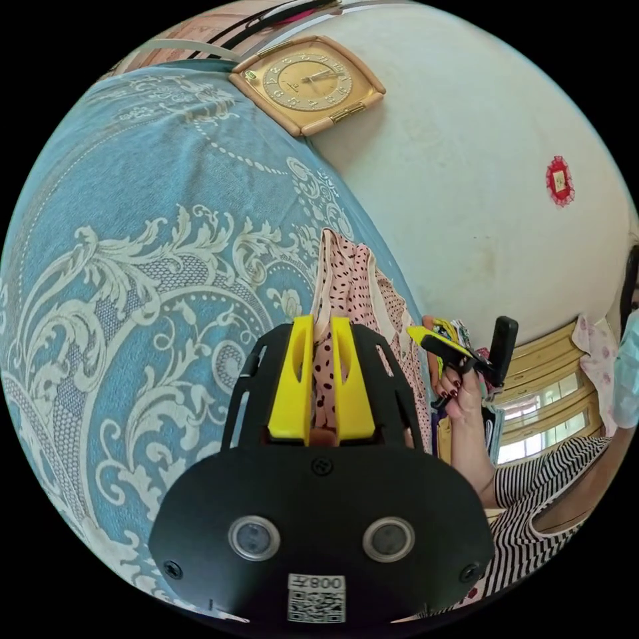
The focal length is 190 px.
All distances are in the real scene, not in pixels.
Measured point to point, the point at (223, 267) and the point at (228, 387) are 10.3 centimeters apart.
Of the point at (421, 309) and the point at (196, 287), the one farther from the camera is the point at (421, 309).
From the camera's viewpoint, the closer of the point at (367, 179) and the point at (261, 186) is the point at (261, 186).
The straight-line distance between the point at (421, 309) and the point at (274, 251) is 122.2 centimeters.
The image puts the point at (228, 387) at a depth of 12.7 centimeters.
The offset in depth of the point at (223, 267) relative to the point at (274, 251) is -6.2 centimeters.
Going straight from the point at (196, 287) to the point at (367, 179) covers 81.1 centimeters.
